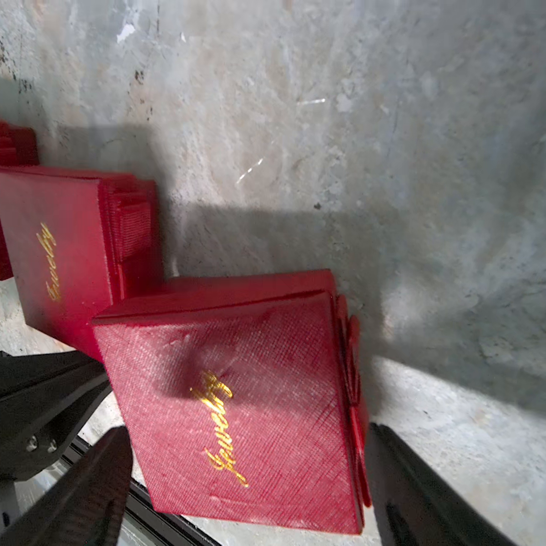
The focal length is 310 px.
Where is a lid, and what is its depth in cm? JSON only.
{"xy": [269, 426], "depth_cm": 10.6}
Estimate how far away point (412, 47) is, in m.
0.09
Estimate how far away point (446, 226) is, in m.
0.10
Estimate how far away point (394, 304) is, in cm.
10.9
